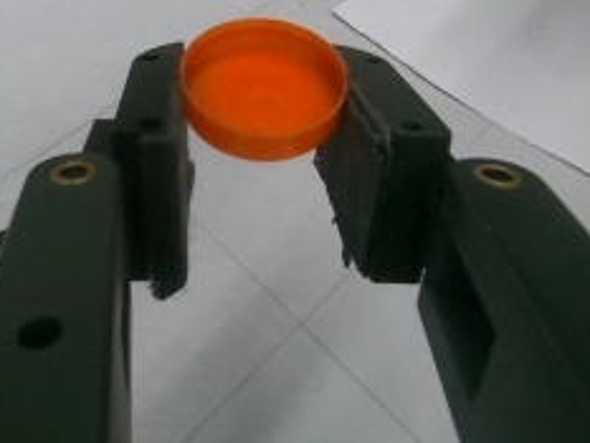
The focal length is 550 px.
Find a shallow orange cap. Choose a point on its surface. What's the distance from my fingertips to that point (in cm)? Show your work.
Where the fingertips would meet: pixel (242, 120), depth: about 10.8 cm
Shallow orange cap: pixel (264, 89), depth: about 8.5 cm
Ahead = object depth - fingertip depth = 8.5 - 10.8 = -2.3 cm
Right of the fingertips: about 0.2 cm
Down from the fingertips: about -0.4 cm
Distance = sqrt(ahead^2 + right^2 + down^2) = sqrt((-2.3)^2 + 0.2^2 + (-0.4)^2) = 2.3 cm
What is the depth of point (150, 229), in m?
0.08
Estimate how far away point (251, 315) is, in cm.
14.8
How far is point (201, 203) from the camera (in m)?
0.17
